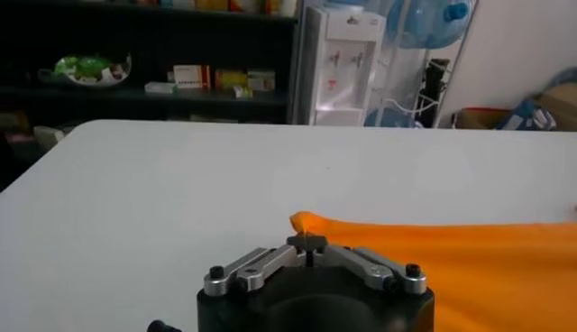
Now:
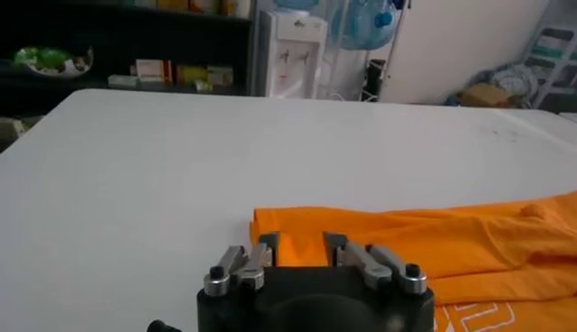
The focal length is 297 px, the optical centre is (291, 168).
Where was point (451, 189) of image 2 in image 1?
out of view
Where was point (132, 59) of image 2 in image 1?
[170, 65]
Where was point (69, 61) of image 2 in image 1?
[107, 70]
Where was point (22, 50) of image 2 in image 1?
[62, 60]
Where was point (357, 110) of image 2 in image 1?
[461, 145]
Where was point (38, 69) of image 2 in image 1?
[76, 78]
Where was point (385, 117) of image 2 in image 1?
[506, 157]
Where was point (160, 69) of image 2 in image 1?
[198, 74]
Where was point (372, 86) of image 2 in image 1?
[433, 89]
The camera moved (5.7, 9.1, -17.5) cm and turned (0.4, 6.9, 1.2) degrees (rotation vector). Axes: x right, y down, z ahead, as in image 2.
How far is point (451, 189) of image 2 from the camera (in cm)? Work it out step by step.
Match in image 1: out of view, so can't triangulate
Depth ≈ 42.5 cm
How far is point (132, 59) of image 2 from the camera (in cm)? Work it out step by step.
Match in image 1: (170, 65)
Lens distortion: small
Without the rotation = (170, 65) rotated by (-0.4, -6.9, -1.2) degrees = (124, 64)
Disparity in x = 124 − 132 = -8 px, too small to triangulate
Depth ≈ 166.5 cm
